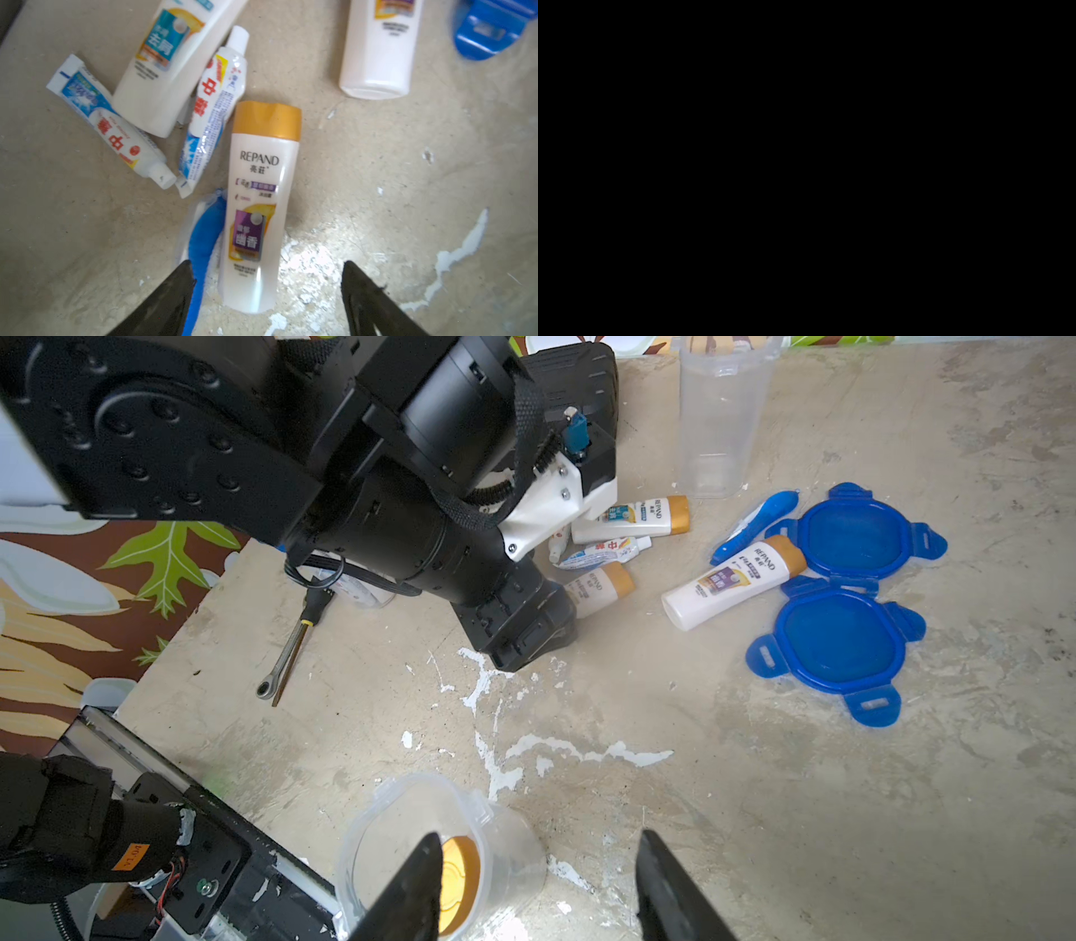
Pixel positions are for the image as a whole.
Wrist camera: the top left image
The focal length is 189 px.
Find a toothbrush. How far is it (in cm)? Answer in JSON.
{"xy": [203, 232], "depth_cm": 12.1}
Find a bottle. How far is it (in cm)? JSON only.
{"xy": [261, 174], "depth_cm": 10.8}
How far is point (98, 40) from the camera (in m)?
0.13
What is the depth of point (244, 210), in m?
0.11
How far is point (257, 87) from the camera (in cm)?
12.8
